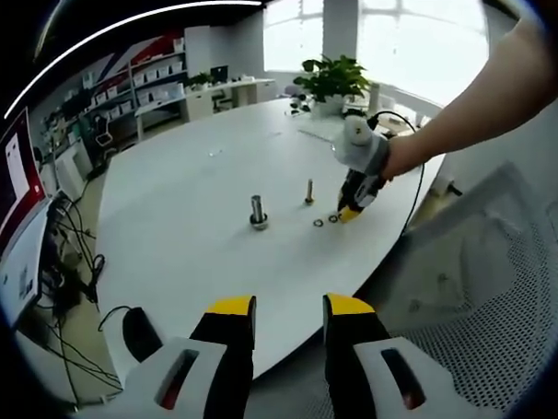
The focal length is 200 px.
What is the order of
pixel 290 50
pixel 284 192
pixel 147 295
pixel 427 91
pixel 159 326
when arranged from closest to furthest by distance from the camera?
1. pixel 159 326
2. pixel 147 295
3. pixel 284 192
4. pixel 427 91
5. pixel 290 50

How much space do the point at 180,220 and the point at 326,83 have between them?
92.2 centimetres

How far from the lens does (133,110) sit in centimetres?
339.0

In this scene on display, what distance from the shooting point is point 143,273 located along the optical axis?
0.969 ft

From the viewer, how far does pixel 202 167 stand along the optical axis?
56.6cm

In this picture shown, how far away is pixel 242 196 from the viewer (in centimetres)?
44.8

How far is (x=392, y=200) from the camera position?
0.42m

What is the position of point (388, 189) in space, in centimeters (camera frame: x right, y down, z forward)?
(28.9, -5.4, 45.8)

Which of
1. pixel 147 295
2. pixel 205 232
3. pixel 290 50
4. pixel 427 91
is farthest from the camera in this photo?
pixel 290 50

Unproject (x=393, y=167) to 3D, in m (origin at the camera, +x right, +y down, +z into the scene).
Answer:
(0.176, -0.066, 0.258)

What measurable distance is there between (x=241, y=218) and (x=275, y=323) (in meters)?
0.22

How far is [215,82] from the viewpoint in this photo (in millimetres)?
2983

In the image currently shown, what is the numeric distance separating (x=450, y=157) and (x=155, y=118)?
19.285 ft

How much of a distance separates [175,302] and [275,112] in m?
1.02

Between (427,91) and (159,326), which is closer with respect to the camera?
(159,326)

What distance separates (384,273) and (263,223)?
242 mm

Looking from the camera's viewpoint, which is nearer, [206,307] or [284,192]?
[206,307]

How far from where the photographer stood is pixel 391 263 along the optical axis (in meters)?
0.31

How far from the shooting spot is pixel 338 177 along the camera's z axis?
498mm

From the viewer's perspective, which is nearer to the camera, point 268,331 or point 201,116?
point 268,331

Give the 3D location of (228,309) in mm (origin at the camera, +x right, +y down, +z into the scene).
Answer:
(-26, 50, 86)

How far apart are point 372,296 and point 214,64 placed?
5682 mm

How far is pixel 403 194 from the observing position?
440 mm
